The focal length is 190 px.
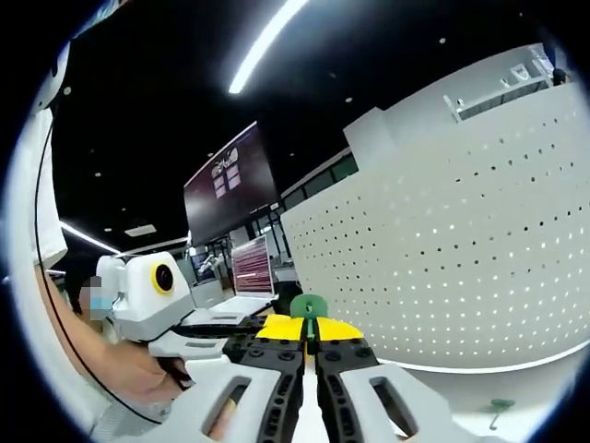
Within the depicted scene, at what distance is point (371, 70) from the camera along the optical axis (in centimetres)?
168.4

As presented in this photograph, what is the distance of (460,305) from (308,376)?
34.1 cm

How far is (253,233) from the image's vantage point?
2.888 ft

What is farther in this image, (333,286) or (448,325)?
(333,286)

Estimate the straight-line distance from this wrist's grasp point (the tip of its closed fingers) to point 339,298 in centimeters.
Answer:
27.4

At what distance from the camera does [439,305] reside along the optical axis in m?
0.217

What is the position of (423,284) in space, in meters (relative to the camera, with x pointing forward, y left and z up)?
(0.236, -0.169, -0.083)

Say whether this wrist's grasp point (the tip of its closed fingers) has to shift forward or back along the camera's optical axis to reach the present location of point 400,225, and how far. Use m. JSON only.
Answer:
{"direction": "forward", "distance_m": 0.125}

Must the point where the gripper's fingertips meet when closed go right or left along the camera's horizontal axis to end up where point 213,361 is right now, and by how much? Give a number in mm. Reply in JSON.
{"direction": "left", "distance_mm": 69}

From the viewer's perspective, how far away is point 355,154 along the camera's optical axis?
2827 millimetres

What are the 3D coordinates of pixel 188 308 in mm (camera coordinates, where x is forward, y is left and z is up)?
(145, 109, -76)

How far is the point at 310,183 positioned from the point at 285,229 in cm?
407.4

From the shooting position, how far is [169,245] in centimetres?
433.6

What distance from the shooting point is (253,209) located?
2.166 ft

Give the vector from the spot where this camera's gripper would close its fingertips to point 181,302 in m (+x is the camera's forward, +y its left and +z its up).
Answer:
(0.009, 0.121, -0.011)

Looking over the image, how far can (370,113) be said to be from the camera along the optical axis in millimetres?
2462

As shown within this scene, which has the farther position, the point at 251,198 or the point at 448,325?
the point at 251,198

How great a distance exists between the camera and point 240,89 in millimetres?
1466

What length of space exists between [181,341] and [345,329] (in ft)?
0.381

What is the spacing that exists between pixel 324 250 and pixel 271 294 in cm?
40.4

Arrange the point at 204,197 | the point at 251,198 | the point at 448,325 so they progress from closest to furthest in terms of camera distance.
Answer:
the point at 448,325, the point at 251,198, the point at 204,197

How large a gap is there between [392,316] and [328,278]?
15.5 cm

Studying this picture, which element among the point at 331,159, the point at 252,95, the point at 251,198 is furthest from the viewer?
the point at 331,159

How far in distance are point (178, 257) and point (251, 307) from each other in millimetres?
4853

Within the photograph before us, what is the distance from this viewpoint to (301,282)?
18.79 inches

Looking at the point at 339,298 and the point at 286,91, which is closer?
the point at 339,298

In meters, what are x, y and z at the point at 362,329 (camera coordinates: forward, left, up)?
(0.342, -0.114, -0.207)
